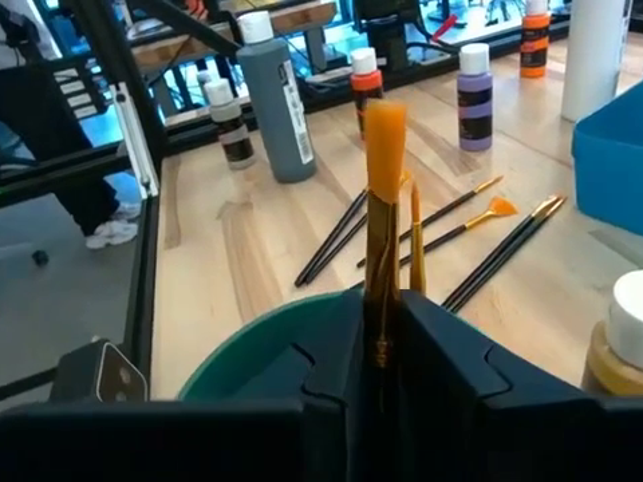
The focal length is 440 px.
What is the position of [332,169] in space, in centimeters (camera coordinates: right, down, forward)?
(1.3, -7.7, 47.1)

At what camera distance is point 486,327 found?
260 mm

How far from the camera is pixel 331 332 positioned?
7.9cm

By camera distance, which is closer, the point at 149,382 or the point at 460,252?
the point at 149,382

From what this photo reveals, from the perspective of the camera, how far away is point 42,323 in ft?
5.67

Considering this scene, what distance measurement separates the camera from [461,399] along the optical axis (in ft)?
0.22

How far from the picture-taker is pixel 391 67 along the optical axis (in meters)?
0.64

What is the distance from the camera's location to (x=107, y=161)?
1.942 ft

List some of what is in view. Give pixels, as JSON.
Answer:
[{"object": "dark green cup", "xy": [256, 340]}]

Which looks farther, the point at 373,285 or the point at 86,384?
the point at 86,384

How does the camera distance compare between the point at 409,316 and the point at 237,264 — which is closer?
the point at 409,316

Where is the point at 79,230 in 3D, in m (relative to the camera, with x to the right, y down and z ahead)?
(-1.226, -0.052, 2.288)

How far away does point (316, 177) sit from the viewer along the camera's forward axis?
1.523 ft

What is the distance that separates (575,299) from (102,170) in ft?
1.88

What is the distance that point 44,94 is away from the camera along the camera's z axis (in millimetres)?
1506

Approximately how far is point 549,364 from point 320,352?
20.7cm

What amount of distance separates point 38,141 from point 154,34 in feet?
1.87

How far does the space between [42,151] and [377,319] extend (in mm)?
1877
